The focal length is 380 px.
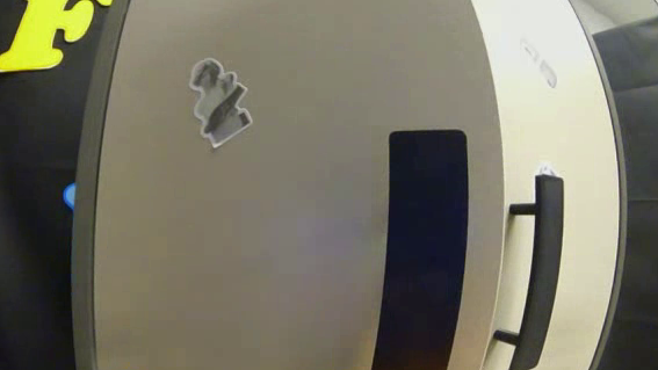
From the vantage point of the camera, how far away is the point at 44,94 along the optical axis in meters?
0.609

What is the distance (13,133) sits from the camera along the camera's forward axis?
1.872 feet

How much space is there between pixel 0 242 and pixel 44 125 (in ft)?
1.005

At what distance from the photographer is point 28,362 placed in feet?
1.709

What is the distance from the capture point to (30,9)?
59.9cm

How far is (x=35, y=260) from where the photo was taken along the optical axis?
1.867 feet

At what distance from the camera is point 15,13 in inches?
22.91

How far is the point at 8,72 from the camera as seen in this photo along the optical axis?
57.1cm

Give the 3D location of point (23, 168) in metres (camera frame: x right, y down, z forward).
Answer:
(-0.620, -0.054, 0.577)

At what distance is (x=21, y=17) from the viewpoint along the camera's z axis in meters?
0.589

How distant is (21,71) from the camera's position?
1.922ft

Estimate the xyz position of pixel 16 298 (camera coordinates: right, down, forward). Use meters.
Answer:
(-0.639, 0.267, 0.536)

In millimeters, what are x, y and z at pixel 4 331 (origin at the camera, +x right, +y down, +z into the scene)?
(-679, 356, 507)

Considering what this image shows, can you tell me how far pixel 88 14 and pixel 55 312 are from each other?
2.609 feet
